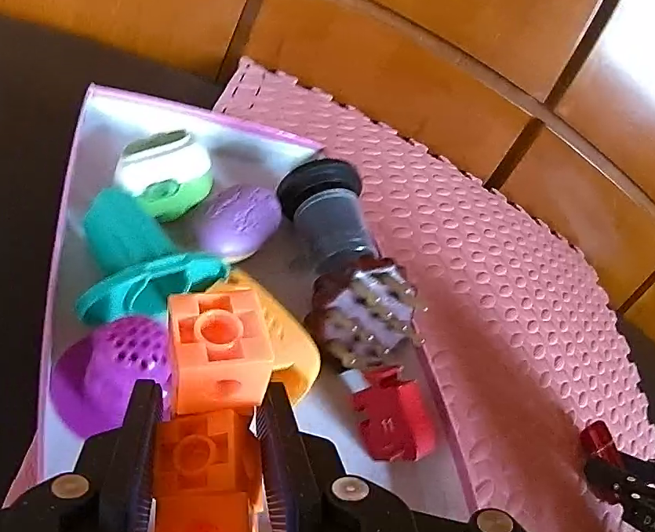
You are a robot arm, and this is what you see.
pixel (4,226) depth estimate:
23.4 centimetres
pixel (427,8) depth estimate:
49.6 centimetres
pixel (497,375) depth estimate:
34.7 centimetres
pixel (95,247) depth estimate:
20.7 centimetres
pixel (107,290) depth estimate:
17.7 centimetres
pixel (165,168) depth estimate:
22.8 centimetres
